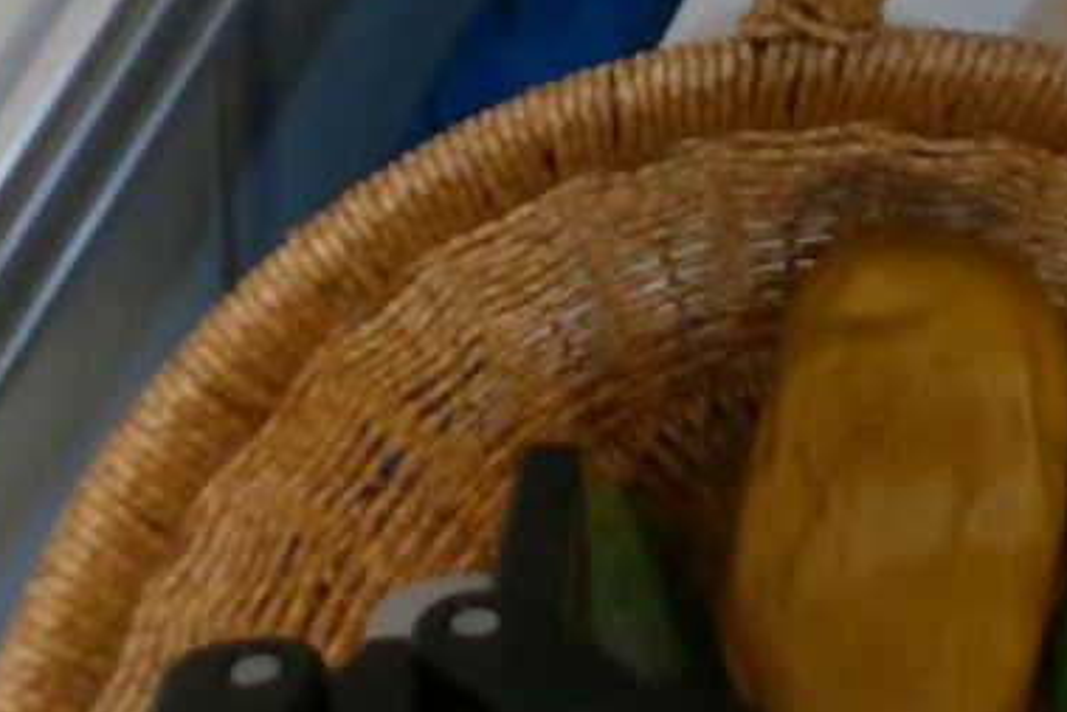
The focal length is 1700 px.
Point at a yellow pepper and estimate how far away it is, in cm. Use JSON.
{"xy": [902, 516], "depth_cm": 25.6}
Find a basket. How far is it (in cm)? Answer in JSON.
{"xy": [570, 271], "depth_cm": 29.7}
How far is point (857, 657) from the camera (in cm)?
25.4
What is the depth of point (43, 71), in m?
0.41
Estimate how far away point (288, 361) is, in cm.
27.6
